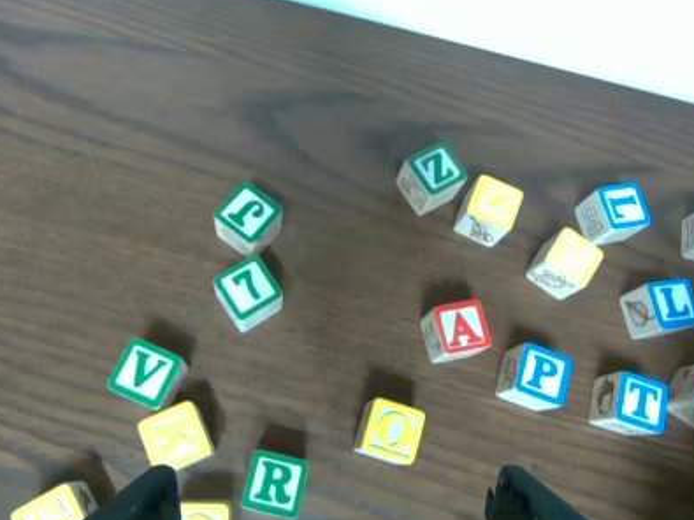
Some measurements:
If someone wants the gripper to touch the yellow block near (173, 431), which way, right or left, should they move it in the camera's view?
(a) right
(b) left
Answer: (b)
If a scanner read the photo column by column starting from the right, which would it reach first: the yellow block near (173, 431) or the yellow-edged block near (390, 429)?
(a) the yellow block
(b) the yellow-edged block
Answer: (b)
